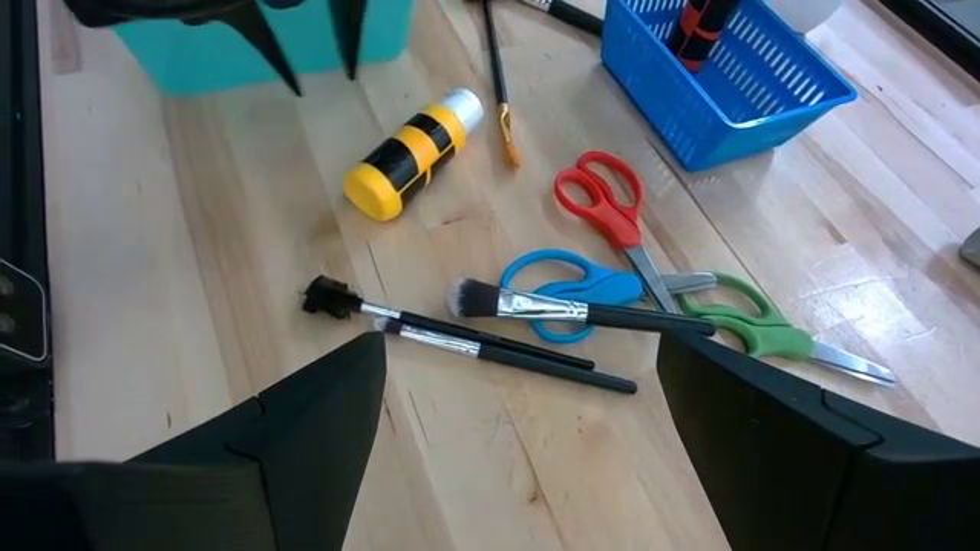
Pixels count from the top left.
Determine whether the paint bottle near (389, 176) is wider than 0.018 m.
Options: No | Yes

Yes

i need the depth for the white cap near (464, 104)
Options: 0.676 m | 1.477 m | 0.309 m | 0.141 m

0.309 m

